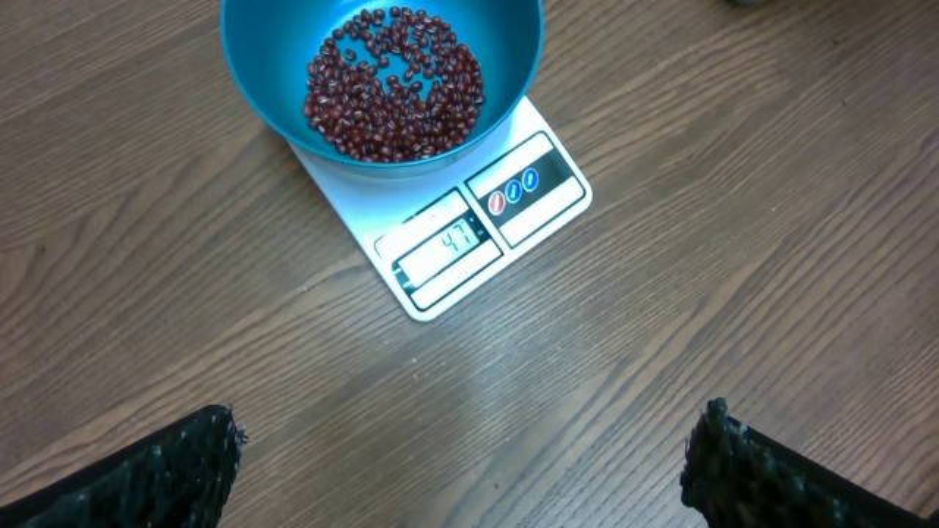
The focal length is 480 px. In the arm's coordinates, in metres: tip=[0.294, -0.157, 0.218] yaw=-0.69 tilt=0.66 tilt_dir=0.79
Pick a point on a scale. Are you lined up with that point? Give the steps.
Scale: at (550, 198)
Spot straight below the gripper: (446, 384)
Error right in the picture ≈ 0.069 m
Error up in the picture ≈ 0.124 m
Picture right, in the arm's axes = (cos(yaw), sin(yaw)) = (cos(-0.69), sin(-0.69)) = (0.771, -0.637)
Picture up, in the arm's axes = (-sin(yaw), cos(yaw)) = (0.637, 0.771)
Move = error right * picture right + error up * picture up = 0.069 * (0.771, -0.637) + 0.124 * (0.637, 0.771) = (0.132, 0.052) m
Goal = tip + move = (0.294, -0.157) + (0.132, 0.052) = (0.426, -0.105) m
Length of the move = sqrt(0.132^2 + 0.052^2) = 0.142 m
Lined up (within 0.02 m)? 0.142 >= 0.02, so no
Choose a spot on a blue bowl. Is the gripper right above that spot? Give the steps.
Blue bowl: at (258, 59)
Spot straight below the gripper: (446, 384)
Error right in the picture ≈ -0.107 m
Error up in the picture ≈ 0.177 m
Picture right, in the arm's axes = (cos(yaw), sin(yaw)) = (cos(-0.69), sin(-0.69)) = (0.771, -0.637)
Picture up, in the arm's axes = (-sin(yaw), cos(yaw)) = (0.637, 0.771)
Move = error right * picture right + error up * picture up = -0.107 * (0.771, -0.637) + 0.177 * (0.637, 0.771) = (0.030, 0.205) m
Goal = tip + move = (0.294, -0.157) + (0.030, 0.205) = (0.324, 0.048) m
Length of the move = sqrt(0.030^2 + 0.205^2) = 0.207 m
Lined up (within 0.02 m)? 0.207 >= 0.02, so no
